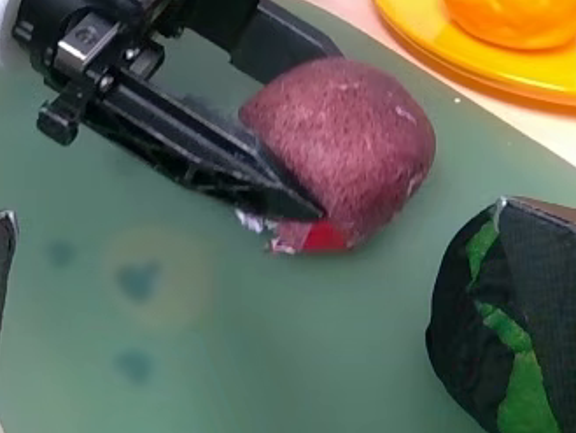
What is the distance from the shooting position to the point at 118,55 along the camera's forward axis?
194mm

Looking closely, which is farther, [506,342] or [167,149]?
[167,149]

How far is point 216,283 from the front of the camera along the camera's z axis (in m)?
0.227

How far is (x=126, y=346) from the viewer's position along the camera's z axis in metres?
0.211

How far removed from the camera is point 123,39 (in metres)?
0.195

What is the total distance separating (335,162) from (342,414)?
0.071 m

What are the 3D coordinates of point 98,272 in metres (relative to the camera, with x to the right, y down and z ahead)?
(-0.064, 0.019, 0.229)

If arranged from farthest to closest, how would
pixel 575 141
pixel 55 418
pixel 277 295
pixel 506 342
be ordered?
pixel 575 141 > pixel 277 295 > pixel 55 418 > pixel 506 342

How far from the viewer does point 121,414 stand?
196mm

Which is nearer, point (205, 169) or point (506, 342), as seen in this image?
point (506, 342)

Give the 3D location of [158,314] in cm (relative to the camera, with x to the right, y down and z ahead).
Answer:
(-4.1, 3.1, 21.8)

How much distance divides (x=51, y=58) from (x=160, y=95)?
0.111 ft

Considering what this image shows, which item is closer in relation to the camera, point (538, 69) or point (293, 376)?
point (293, 376)

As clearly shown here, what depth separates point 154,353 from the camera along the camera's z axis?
0.687 ft

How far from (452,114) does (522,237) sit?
0.195m

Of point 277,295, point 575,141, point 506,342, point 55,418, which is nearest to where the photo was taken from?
point 506,342

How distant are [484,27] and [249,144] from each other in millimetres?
155

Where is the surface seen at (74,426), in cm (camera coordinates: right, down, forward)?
(-6.1, 6.0, 19.3)

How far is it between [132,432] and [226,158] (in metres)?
0.082

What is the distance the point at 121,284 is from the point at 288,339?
58 millimetres

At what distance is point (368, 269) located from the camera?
23.3 centimetres

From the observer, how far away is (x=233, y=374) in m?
0.205

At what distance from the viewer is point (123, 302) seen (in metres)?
0.221
